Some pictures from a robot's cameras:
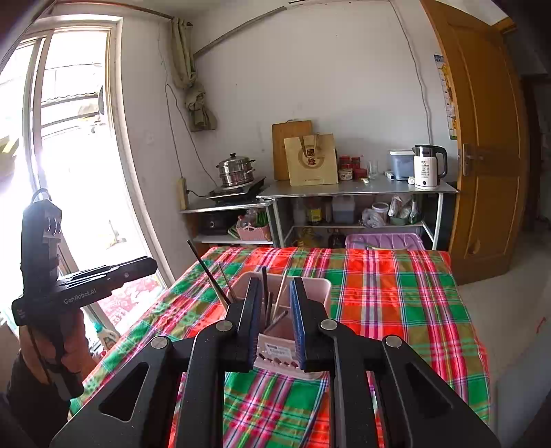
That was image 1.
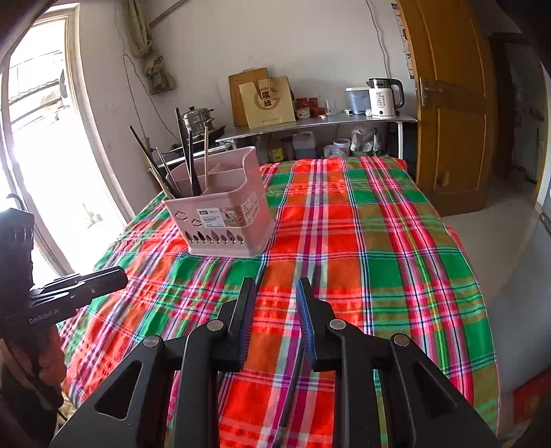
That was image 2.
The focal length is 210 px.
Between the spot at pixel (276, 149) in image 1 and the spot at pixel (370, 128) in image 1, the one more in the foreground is the spot at pixel (370, 128) in image 1.
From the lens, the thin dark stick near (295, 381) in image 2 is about 16 cm away.
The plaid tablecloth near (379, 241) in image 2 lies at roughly 27 cm from the camera.
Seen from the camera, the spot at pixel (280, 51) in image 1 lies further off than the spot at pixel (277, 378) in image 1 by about 90 cm.
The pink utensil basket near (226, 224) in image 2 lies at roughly 29 cm from the camera.
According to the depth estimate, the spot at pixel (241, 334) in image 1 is 7 cm from the camera.
